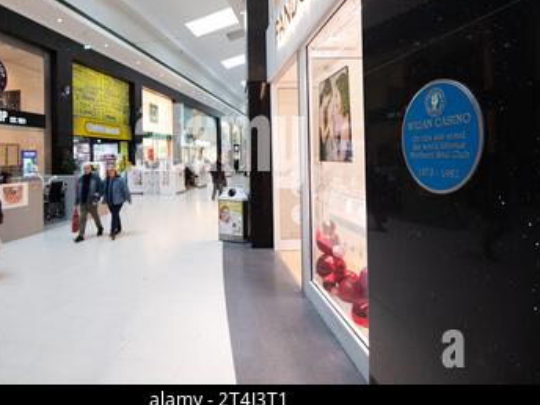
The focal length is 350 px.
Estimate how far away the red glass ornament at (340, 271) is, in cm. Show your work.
Edge pixels: (340, 258), (338, 282)
Physical span ≈ 21.0 cm
Span in pixels = sqrt((340 - 338)^2 + (282 - 258)^2) = 24 px
Depth = focal length * physical span / span in pixels = 350 * 21.0 / 24 = 306.2 cm
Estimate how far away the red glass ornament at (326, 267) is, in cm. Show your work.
Edge pixels: (323, 254), (323, 277)
Physical span ≈ 21.2 cm
Span in pixels = 277 - 254 = 23 px
Depth = focal length * physical span / span in pixels = 350 * 21.2 / 23 = 322.6 cm
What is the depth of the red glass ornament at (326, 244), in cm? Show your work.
Edge pixels: (317, 230), (332, 254)
Physical span ≈ 27.0 cm
Span in pixels = sqrt((332 - 317)^2 + (254 - 230)^2) = 28 px
Depth = focal length * physical span / span in pixels = 350 * 27.0 / 28 = 337.5 cm
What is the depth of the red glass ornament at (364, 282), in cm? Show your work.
Edge pixels: (364, 267), (365, 296)
Physical span ≈ 21.8 cm
Span in pixels = sqrt((365 - 364)^2 + (296 - 267)^2) = 29 px
Depth = focal length * physical span / span in pixels = 350 * 21.8 / 29 = 263.1 cm
